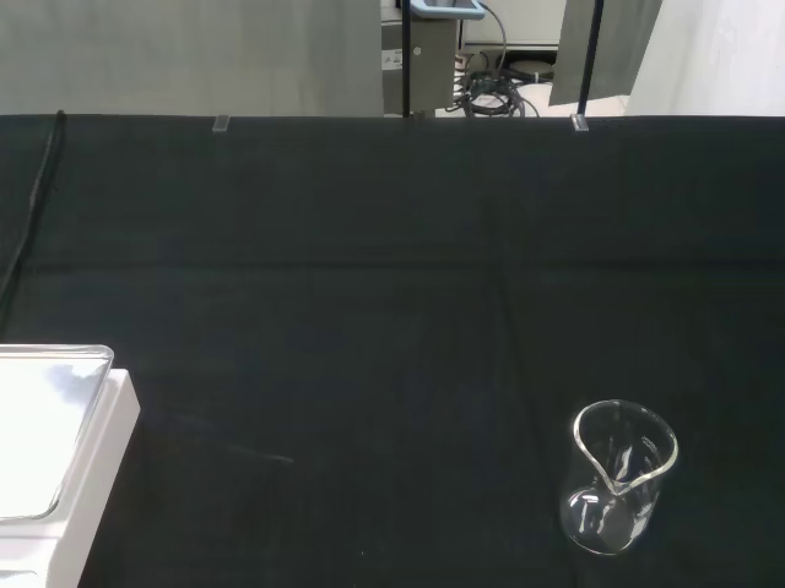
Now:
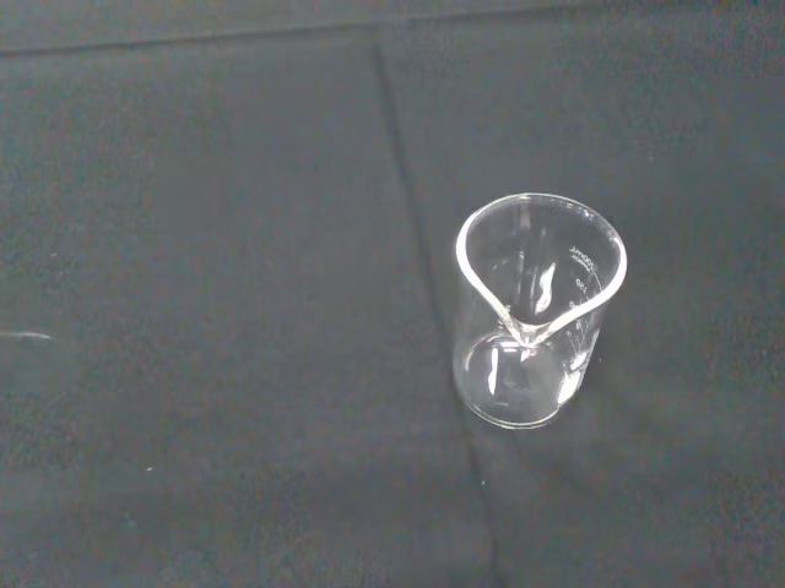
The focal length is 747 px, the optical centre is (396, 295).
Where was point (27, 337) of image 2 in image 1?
[276, 460]
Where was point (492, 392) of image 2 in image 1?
[583, 530]
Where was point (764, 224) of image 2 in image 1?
[774, 431]
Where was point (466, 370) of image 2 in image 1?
[570, 510]
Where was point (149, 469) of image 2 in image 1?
[360, 555]
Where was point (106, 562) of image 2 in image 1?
out of view
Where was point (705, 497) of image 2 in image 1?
out of view
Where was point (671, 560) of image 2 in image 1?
out of view
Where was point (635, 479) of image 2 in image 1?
out of view
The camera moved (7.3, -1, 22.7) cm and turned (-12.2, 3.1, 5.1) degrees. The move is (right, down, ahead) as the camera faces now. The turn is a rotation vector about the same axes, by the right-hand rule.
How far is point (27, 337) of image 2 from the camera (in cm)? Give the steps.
Same point in image 1: (276, 460)
Lens distortion: small
Corrected for the turn = (276, 460) rotated by (12.2, -3.1, -5.1) degrees = (246, 311)
Disparity in x = 246 - 27 = 219 px
Pixels from centre = 246 - 396 = -150 px
Depth = (focal length * move right - pixels from centre * move ahead) / disparity = (747 * 7.3 - (-150) * 22.7) / 219 = (5453.1 - (-3405)) / 219 = 8858.1 / 219 = 40.4 cm
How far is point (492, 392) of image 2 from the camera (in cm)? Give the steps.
Same point in image 1: (583, 530)
Lens distortion: small
Corrected for the turn = (583, 530) rotated by (12.2, -3.1, -5.1) degrees = (546, 348)
Disparity in x = 546 - 492 = 54 px
Pixels from centre = 546 - 396 = 150 px
Depth = (focal length * move right - pixels from centre * move ahead) / disparity = (747 * 7.3 - 150 * 22.7) / 54 = (5453.1 - 3405) / 54 = 2048.1 / 54 = 37.9 cm
